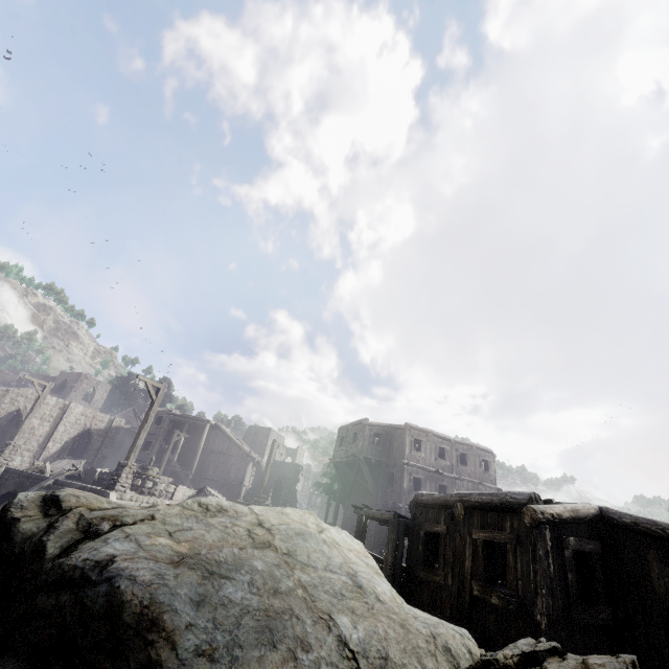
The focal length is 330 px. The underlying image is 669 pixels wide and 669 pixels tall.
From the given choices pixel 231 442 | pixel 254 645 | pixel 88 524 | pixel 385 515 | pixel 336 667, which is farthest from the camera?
pixel 231 442

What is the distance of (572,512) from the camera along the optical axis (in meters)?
7.90

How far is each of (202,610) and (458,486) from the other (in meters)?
26.1

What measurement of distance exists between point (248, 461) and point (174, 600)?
37.3 m

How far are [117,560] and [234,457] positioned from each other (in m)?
37.8

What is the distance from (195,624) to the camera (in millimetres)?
3109

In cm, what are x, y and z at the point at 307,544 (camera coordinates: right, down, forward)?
(-42, 334, 533)

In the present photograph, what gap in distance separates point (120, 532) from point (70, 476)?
20.8 meters

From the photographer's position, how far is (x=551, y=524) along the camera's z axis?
7.52 meters

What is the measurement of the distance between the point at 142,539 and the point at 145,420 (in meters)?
12.8

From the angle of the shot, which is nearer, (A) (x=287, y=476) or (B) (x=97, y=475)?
(B) (x=97, y=475)

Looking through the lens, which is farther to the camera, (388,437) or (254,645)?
(388,437)

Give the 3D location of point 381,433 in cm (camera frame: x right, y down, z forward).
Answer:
(373, 792, 2681)

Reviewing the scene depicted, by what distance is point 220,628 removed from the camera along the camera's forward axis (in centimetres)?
319

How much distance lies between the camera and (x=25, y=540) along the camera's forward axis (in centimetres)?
356

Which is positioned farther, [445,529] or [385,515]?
[385,515]

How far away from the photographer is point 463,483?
25.7 m

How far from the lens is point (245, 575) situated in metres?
3.90

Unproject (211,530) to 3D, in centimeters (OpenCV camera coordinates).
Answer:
(-173, 276, 470)

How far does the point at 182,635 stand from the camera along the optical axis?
9.62 feet

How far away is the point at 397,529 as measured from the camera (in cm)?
1091

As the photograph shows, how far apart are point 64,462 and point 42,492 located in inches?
785

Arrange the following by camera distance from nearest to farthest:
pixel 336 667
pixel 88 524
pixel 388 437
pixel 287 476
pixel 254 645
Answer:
pixel 254 645
pixel 336 667
pixel 88 524
pixel 388 437
pixel 287 476
